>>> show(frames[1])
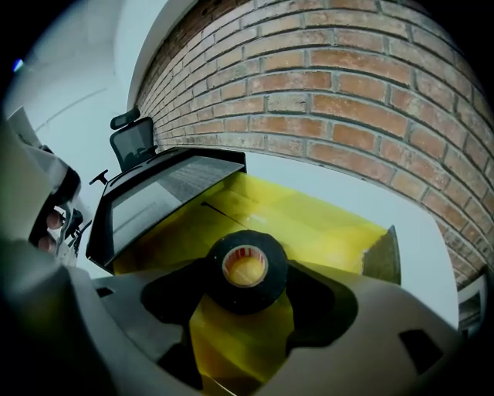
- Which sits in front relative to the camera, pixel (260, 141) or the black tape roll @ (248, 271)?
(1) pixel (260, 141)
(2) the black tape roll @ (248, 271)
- (2) the black tape roll @ (248, 271)
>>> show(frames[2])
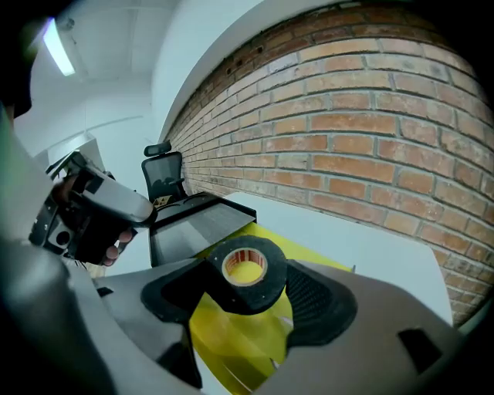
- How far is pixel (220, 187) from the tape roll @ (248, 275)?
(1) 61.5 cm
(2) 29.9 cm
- (1) 61.5 cm
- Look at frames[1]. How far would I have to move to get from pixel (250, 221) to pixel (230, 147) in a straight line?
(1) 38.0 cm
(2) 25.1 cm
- (1) 38.0 cm
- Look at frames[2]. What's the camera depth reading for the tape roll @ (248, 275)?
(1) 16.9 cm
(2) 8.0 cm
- (1) 16.9 cm
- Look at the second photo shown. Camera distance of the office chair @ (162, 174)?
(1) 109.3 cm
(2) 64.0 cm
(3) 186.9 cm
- (1) 109.3 cm
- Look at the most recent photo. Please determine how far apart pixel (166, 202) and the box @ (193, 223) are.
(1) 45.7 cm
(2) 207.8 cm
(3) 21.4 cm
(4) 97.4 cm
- (4) 97.4 cm
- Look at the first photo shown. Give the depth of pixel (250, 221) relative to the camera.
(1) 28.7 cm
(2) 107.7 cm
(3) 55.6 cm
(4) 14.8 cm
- (4) 14.8 cm
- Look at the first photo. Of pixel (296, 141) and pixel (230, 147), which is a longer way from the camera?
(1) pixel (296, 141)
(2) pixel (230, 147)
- (2) pixel (230, 147)
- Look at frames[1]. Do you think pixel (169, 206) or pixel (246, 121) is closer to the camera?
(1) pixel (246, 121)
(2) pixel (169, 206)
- (2) pixel (169, 206)
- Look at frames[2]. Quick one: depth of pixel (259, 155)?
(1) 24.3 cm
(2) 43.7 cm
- (2) 43.7 cm
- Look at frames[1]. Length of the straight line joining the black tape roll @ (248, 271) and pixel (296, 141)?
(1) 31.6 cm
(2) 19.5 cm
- (1) 31.6 cm
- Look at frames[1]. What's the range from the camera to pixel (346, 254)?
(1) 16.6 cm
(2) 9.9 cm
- (2) 9.9 cm
